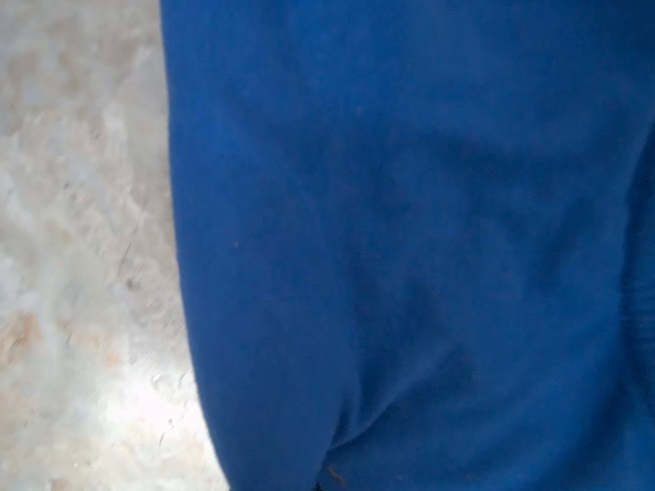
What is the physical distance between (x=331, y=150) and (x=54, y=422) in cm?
14.0

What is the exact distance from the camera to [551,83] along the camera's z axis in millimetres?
107

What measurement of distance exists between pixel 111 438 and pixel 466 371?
0.426 ft

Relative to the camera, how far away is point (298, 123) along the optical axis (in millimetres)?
97

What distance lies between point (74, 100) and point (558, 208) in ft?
0.492

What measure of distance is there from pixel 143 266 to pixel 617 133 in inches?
5.69

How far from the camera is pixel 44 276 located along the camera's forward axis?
0.356 ft

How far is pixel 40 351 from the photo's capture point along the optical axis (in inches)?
4.33

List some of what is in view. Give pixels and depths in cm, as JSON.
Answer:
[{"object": "blue cloth", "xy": [456, 223], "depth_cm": 10.5}]

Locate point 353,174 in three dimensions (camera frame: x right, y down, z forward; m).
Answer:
(0.006, -0.018, 0.100)

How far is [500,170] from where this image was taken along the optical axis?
0.107 m

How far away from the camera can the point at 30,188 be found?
106mm

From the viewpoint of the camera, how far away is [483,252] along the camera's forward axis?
10.7cm

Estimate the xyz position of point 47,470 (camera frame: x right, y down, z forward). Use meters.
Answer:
(-0.114, 0.086, 0.114)

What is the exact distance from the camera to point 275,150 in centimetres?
9.5
